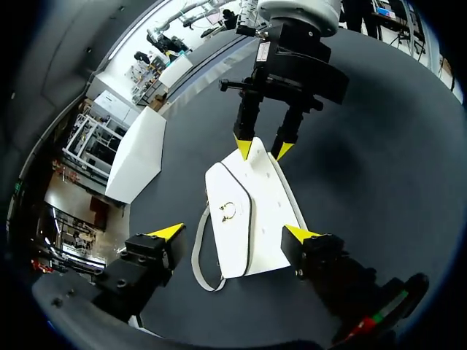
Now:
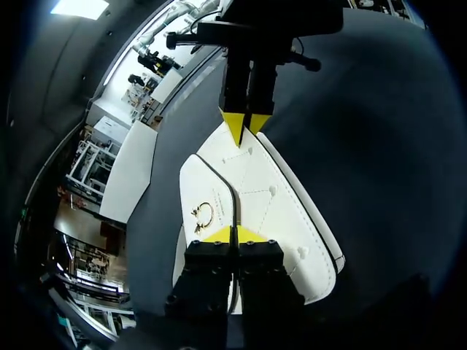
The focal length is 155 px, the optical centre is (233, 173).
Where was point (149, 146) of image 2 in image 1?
[159, 134]
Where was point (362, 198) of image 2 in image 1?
[329, 215]
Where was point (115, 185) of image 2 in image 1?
[125, 168]
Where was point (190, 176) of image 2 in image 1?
[217, 180]
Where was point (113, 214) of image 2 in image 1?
[116, 195]
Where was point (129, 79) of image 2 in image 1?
[135, 56]
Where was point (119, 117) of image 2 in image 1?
[120, 92]
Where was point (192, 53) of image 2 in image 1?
[202, 37]
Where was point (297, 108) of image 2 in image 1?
[300, 139]
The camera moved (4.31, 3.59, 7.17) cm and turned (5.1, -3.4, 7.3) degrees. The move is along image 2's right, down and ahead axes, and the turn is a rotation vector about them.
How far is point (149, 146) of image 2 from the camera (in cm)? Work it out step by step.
Same point in image 1: (159, 134)
Lens distortion: too large to triangulate
Depth ≈ 60.3 cm
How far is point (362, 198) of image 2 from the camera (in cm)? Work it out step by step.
Same point in image 1: (329, 215)
Lens distortion: too large to triangulate
Depth ≈ 10.1 cm
